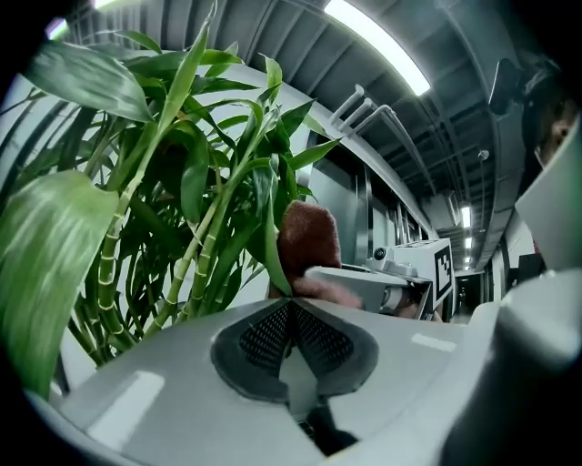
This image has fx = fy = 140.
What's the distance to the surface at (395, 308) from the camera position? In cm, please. 10.6 centimetres
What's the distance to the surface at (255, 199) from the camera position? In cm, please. 18.9 centimetres
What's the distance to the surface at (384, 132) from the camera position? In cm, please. 140.5 centimetres
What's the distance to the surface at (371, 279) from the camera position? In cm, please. 10.1 centimetres
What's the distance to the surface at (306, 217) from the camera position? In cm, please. 10.2 centimetres
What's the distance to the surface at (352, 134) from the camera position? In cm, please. 134.5 centimetres
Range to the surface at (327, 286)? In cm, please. 10.4 centimetres
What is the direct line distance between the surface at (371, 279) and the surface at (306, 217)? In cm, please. 7.6 centimetres
